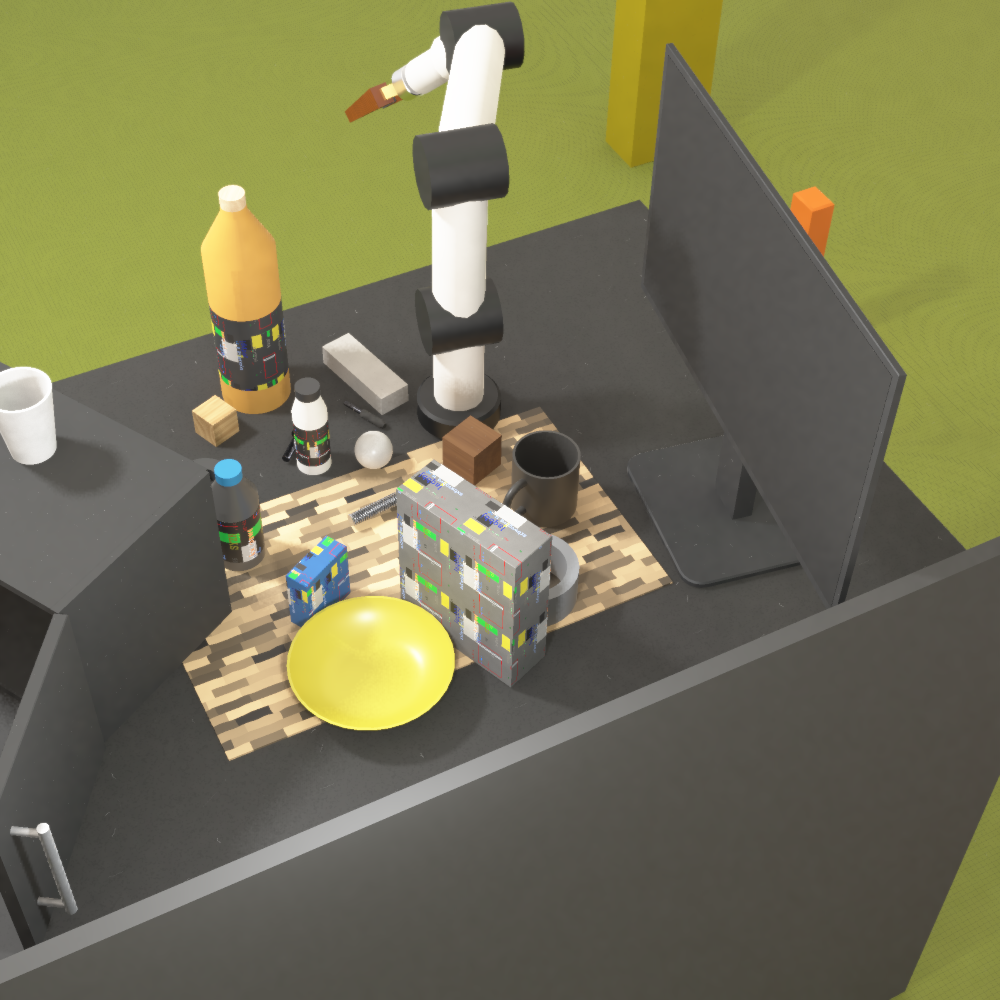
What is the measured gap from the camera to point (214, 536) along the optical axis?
174.4 centimetres

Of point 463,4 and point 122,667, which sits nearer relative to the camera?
point 122,667

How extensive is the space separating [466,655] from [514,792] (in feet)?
1.105

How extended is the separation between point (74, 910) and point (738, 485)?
87.2cm

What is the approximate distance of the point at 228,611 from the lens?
1.841 metres

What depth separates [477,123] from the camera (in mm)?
1806

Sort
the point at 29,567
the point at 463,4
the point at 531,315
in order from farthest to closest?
the point at 463,4, the point at 531,315, the point at 29,567

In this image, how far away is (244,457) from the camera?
2017mm

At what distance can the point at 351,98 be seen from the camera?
13.434ft

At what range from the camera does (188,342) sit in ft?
7.084

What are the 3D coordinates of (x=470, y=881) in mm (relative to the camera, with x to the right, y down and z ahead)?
(-28, 367, 1568)

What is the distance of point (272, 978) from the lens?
1512mm

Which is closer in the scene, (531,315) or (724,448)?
(724,448)

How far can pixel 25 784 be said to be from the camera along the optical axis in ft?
4.837

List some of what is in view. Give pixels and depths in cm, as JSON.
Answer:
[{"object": "box", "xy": [475, 570], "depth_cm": 169.0}]

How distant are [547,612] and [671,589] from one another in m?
0.197

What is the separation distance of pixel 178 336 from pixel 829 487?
2132 mm

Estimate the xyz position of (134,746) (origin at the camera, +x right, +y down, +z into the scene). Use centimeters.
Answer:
(-38.7, 26.1, 172.6)
